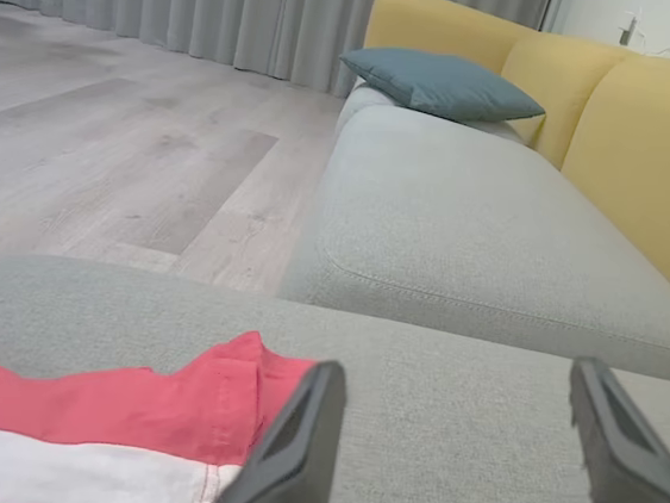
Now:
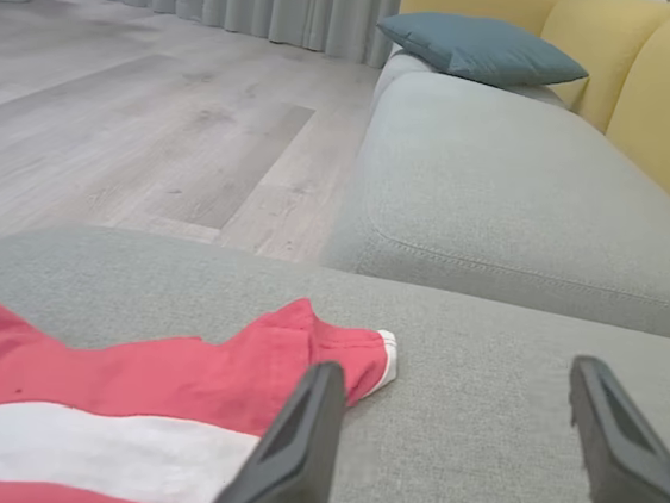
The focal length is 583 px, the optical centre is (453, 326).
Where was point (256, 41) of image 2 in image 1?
[221, 67]
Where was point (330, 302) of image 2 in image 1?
[282, 333]
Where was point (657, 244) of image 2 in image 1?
[603, 278]
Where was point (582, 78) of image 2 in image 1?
[539, 115]
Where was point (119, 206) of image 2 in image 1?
[75, 231]
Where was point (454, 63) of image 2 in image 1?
[415, 98]
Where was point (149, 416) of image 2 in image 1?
[99, 443]
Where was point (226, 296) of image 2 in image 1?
[180, 326]
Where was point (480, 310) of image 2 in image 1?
[428, 341]
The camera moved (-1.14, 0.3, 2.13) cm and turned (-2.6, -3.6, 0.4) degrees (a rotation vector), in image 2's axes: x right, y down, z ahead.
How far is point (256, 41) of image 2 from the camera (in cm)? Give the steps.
Same point in image 1: (221, 67)
Lens distortion: small
Without the rotation = (221, 67) rotated by (2.6, 3.6, -0.4) degrees = (256, 43)
Shift in y = 43 - 41 = 2 px, too small to triangulate
Depth by eye ~ 325.4 cm
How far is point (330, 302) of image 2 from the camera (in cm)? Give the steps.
Same point in image 1: (282, 333)
Lens distortion: small
Without the rotation = (282, 333) rotated by (2.6, 3.6, -0.4) degrees = (321, 308)
Shift in x = 321 - 330 = -9 px, too small to triangulate
Depth by eye ~ 39.1 cm
